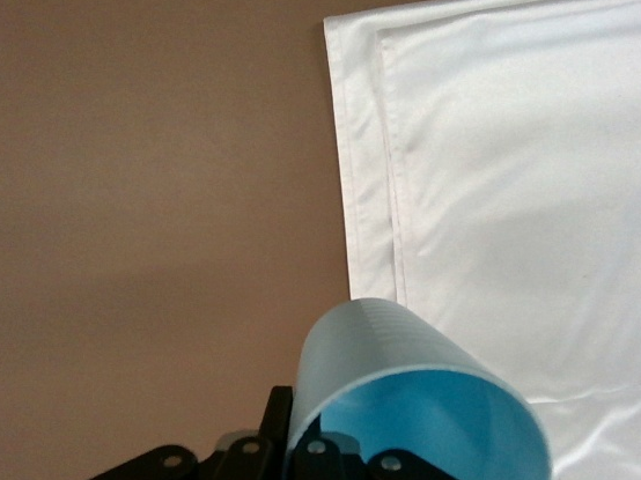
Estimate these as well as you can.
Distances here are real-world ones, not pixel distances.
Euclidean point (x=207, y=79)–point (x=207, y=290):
186 millimeters
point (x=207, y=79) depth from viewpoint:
383 millimeters
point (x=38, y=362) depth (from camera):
433 millimeters
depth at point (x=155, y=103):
387 millimeters
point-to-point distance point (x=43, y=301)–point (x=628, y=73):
554 millimeters
